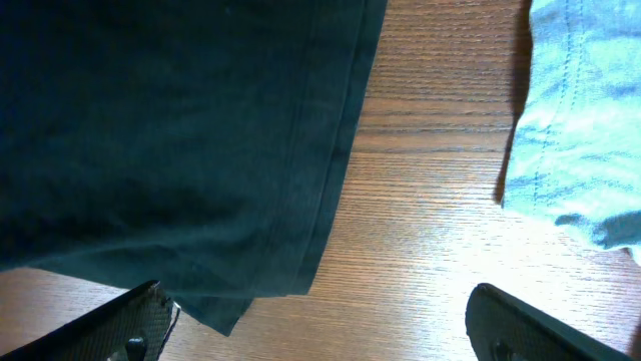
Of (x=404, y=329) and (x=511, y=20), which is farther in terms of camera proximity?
(x=404, y=329)

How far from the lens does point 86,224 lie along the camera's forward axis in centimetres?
21.0

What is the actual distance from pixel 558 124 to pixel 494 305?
0.117 metres

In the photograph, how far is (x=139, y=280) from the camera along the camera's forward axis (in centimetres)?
22.2

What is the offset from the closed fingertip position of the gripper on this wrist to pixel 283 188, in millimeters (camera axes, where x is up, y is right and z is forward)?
(30, -19, 90)

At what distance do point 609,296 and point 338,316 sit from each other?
0.160 m

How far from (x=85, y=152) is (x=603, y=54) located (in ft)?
0.898

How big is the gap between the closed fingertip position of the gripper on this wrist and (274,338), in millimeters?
163

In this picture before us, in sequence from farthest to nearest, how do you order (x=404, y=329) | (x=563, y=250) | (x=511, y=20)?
(x=404, y=329), (x=563, y=250), (x=511, y=20)

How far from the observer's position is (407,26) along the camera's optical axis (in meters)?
0.155

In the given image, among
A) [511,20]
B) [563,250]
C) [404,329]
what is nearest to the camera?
[511,20]

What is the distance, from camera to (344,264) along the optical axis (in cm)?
20.4

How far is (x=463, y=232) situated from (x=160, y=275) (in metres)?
0.194

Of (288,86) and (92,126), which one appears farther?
(92,126)

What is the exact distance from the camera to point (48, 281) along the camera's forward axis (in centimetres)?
24.9

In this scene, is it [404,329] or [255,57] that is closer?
[255,57]

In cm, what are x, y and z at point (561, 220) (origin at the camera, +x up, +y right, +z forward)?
(-2.2, 12.9, 17.0)

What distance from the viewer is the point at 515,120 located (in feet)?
0.530

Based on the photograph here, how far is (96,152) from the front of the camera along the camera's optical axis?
0.193m

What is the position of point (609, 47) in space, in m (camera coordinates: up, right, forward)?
(0.057, 0.127, 0.141)

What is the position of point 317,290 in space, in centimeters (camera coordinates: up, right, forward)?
(-7.3, 0.0, 21.4)

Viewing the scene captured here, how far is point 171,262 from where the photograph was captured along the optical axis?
0.213 metres

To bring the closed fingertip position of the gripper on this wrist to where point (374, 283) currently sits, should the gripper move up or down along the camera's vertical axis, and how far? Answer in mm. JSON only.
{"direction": "down", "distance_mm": 31}

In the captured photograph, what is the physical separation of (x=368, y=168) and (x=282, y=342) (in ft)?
0.473

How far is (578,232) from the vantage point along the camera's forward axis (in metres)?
0.171

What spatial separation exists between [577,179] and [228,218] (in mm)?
188

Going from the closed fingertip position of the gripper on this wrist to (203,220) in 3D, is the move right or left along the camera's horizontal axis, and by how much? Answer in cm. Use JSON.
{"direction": "left", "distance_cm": 6.8}
